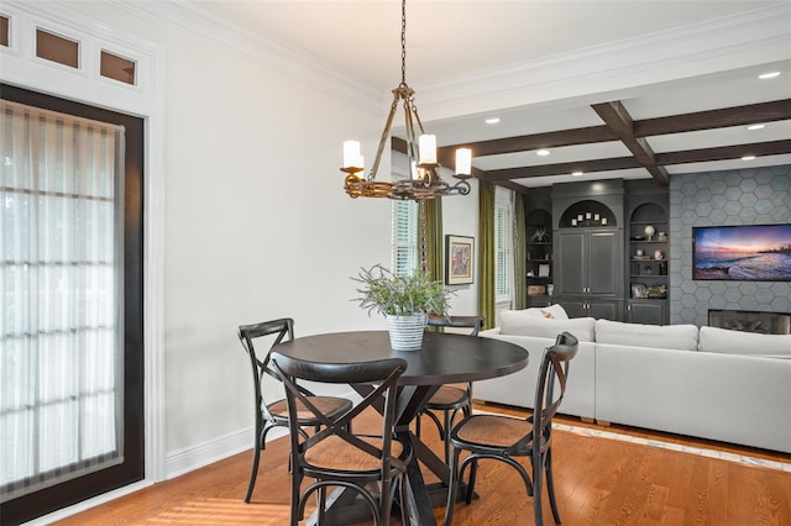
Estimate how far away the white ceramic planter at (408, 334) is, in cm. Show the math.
Endpoints: (387, 325), (426, 325)
Actual size ≈ 19.9 cm
Size in pixels = 426 - 387 = 39 px
Focal length ≈ 530 px
Distance = focal length · actual size / size in pixels = 530 · 19.9 / 39 = 270.4 cm
